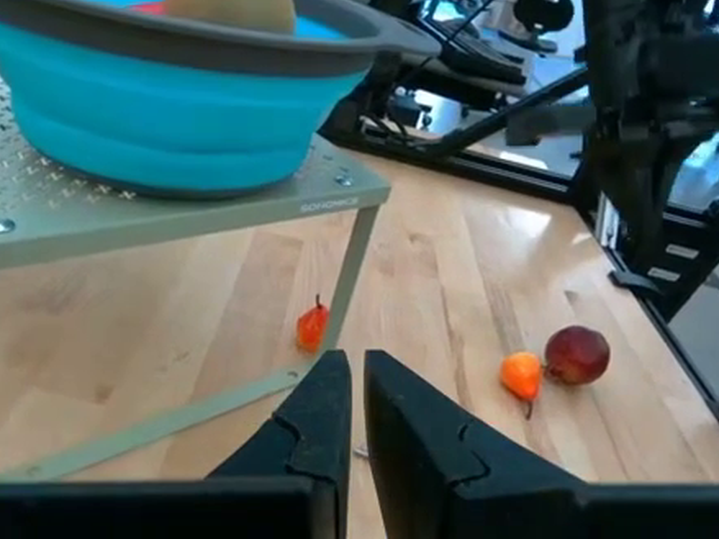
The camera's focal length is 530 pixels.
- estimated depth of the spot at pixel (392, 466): 8 centimetres
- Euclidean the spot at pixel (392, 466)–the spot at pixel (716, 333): 279 centimetres
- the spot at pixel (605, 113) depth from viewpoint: 37 centimetres
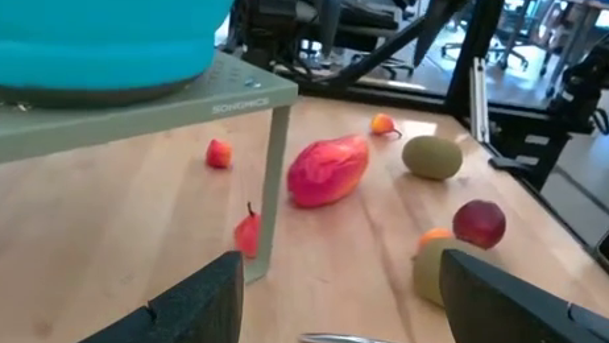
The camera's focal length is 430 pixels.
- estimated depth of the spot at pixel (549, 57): 486 centimetres
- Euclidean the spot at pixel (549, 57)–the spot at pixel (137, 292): 557 centimetres
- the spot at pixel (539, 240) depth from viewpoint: 44 centimetres
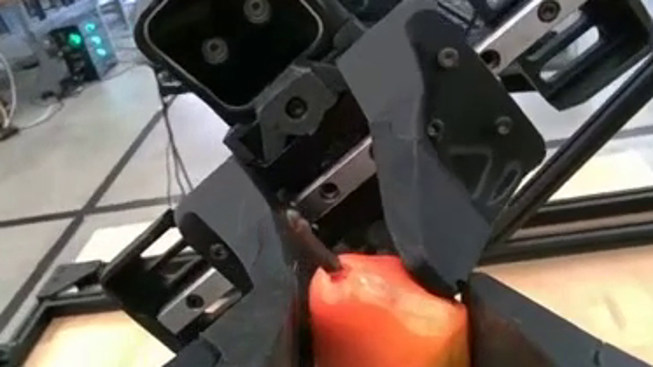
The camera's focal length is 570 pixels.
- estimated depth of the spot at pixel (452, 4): 17 centimetres
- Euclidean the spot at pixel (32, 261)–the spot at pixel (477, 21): 282 centimetres
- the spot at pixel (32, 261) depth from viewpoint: 258 centimetres
